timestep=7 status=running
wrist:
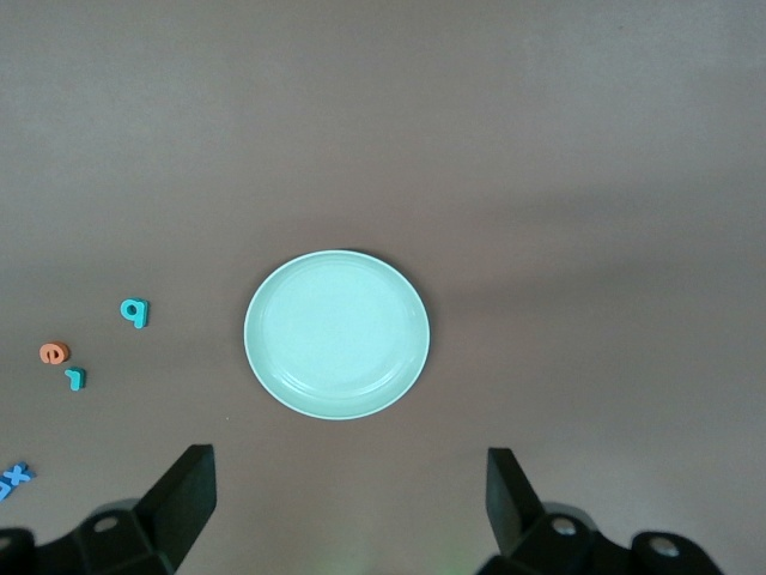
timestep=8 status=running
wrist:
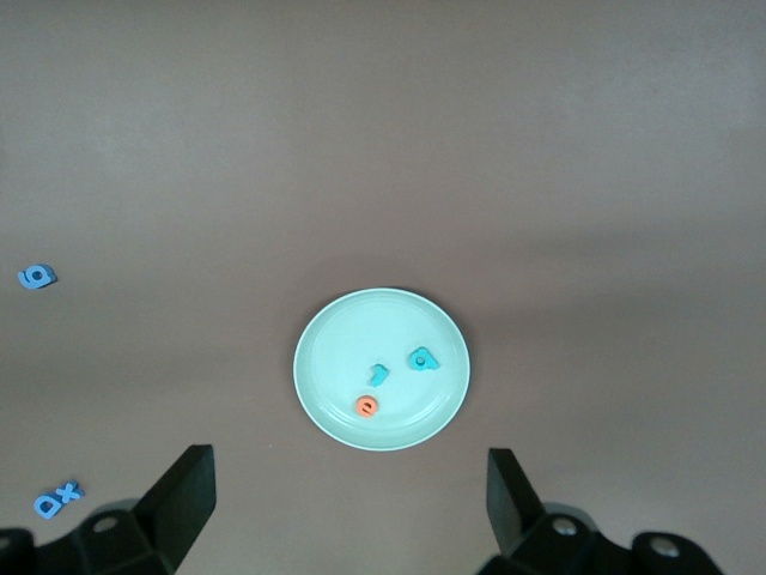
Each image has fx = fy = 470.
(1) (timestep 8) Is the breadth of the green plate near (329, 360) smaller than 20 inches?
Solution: yes
